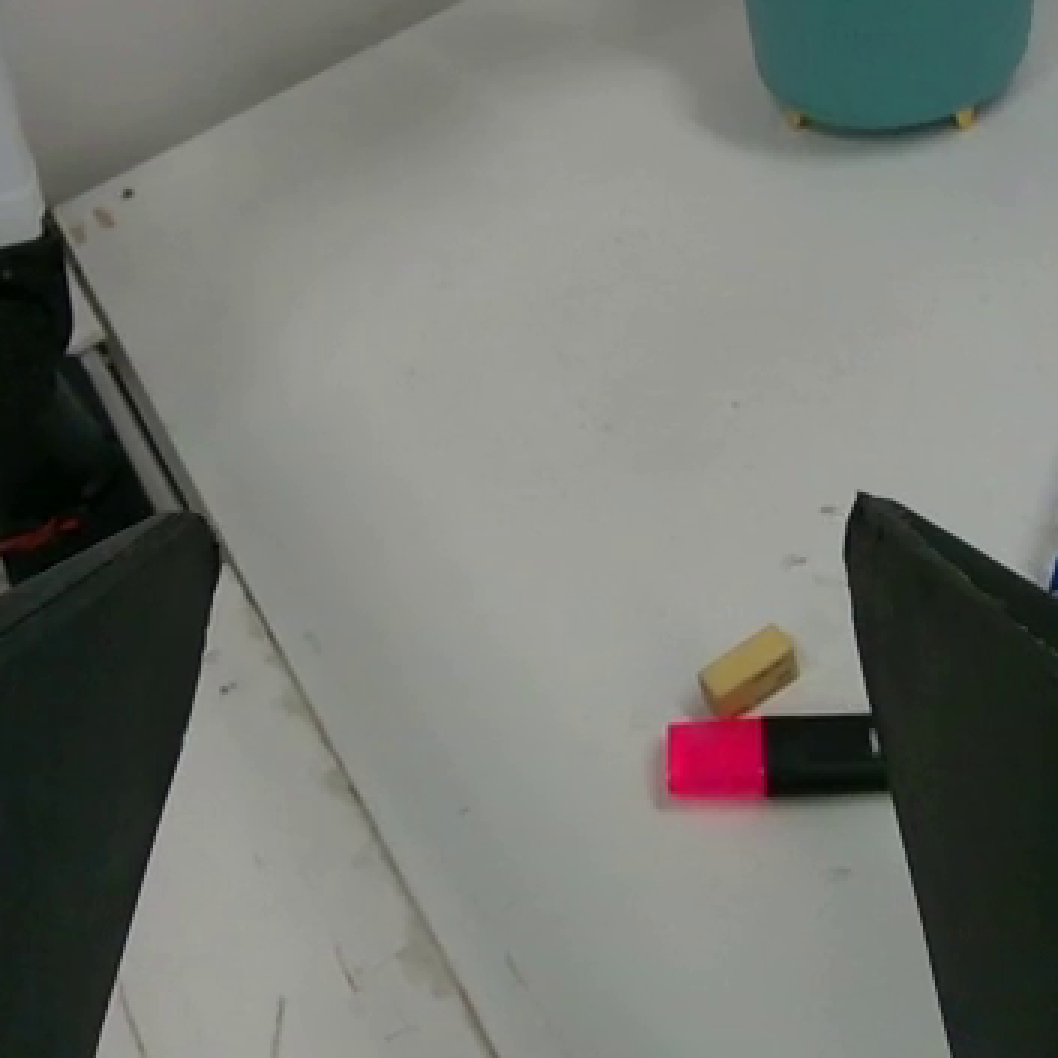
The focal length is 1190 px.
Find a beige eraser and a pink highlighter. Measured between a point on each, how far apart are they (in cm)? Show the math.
Beige eraser: pixel (759, 666), depth ~ 40.2 cm
Pink highlighter: pixel (798, 756), depth ~ 38.0 cm
Gap in the image plane ~ 2.6 cm
Depth gap = 40.2 - 38.0 = 2.2 cm
Total distance = sqrt(gap in the image plane**2 + depth gap**2) = sqrt(2.6**2 + 2.2**2) = 3.4 cm
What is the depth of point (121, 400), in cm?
61.9
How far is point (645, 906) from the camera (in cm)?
37.2
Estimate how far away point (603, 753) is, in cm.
41.3
